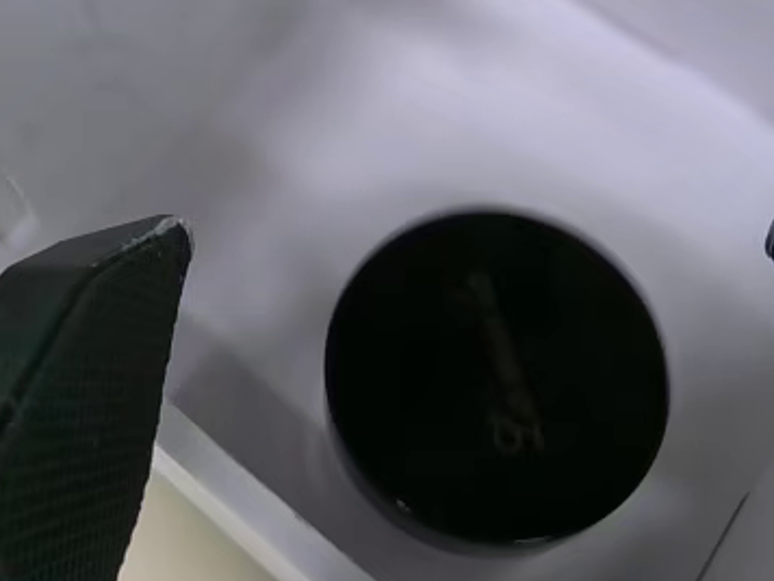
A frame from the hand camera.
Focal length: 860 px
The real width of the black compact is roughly 4.9 centimetres.
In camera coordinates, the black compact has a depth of 12.0 centimetres.
